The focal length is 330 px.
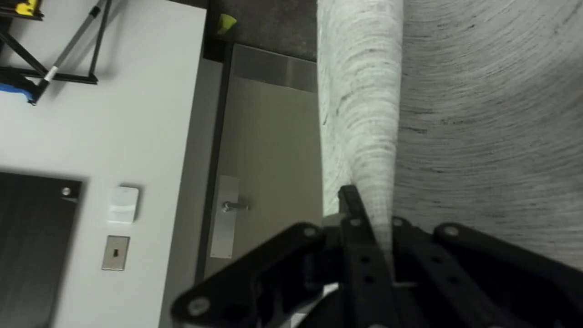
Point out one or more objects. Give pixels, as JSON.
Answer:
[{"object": "curtains", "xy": [359, 91]}]

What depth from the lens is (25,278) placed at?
108.3 cm

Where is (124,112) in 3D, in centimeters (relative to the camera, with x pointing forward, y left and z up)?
(128.4, 64.4, 20.1)

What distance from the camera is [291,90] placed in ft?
6.47

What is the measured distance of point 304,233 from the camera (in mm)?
118

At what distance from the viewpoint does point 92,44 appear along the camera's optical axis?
4.223ft

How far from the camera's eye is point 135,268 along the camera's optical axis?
1.21 metres

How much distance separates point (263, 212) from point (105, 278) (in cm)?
78.8

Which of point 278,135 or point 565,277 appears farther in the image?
point 278,135

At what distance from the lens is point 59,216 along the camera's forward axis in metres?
1.15

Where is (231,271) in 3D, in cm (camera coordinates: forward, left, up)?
(9.9, 1.8, -3.2)

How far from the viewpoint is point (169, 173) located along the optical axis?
1.30 metres

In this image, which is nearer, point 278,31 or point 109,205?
point 109,205

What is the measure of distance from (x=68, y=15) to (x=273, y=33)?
3.106 feet

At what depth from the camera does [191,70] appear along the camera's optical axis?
1.41 meters

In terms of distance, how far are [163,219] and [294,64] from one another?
123.2 cm

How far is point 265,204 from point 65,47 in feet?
3.57

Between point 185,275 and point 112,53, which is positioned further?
point 185,275
